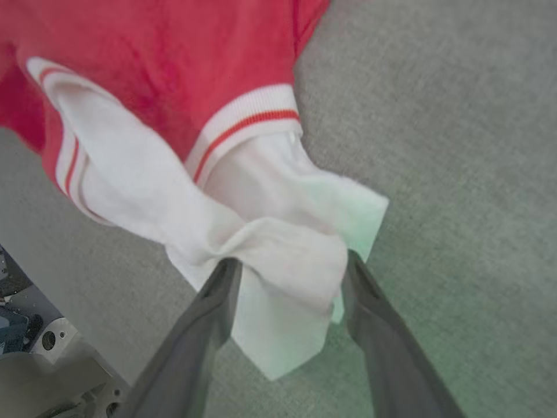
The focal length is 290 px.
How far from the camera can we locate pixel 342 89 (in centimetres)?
12.4

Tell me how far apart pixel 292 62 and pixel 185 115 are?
5.5cm

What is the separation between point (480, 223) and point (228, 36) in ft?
0.439

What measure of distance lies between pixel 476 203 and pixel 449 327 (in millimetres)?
51

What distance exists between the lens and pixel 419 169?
11.8 cm

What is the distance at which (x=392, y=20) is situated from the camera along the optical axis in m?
0.121

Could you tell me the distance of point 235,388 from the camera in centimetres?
13.3

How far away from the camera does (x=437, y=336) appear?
0.377 feet

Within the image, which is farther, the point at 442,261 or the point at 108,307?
the point at 108,307

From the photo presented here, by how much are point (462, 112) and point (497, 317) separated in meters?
0.083

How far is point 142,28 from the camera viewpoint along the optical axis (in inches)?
5.53

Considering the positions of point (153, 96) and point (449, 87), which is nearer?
point (449, 87)

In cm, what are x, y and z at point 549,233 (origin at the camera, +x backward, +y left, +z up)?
(-10.9, -10.6, -1.0)

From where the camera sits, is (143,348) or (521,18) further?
(143,348)

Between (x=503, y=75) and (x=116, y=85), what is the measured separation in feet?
0.567

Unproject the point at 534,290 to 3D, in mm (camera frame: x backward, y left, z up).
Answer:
(-109, -101, -32)

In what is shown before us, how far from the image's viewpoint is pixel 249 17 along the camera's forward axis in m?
0.125

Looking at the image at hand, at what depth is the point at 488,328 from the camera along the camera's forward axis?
112 mm

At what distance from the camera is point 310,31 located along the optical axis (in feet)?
0.414

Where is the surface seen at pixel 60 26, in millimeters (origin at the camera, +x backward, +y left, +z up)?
(-145, 113, 94)
